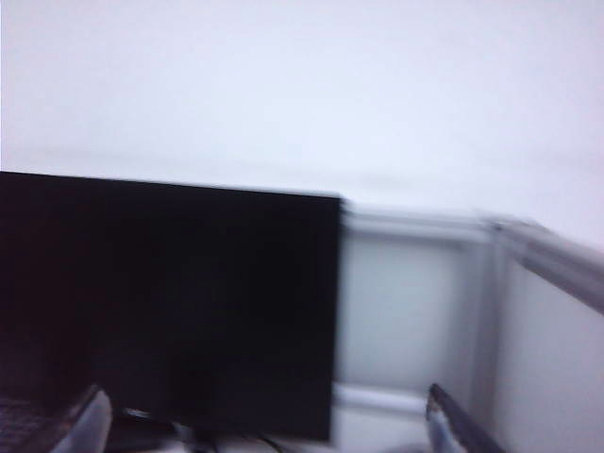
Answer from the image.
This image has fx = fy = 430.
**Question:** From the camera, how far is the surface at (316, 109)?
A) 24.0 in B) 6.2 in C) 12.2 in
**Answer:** A)

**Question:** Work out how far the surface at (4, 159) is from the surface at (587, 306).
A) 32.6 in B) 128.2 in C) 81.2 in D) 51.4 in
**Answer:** A)

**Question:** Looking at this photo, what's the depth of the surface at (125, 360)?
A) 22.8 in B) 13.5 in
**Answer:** A)

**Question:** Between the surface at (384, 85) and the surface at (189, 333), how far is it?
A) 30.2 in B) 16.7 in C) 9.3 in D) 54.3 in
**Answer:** B)

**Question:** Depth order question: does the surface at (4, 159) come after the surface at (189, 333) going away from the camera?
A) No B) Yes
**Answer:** B)

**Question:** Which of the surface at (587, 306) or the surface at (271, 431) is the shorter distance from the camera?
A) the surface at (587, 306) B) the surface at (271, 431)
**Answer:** A)

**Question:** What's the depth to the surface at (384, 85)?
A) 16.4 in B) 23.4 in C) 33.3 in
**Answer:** B)

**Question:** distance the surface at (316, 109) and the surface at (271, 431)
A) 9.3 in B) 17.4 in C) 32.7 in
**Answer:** B)

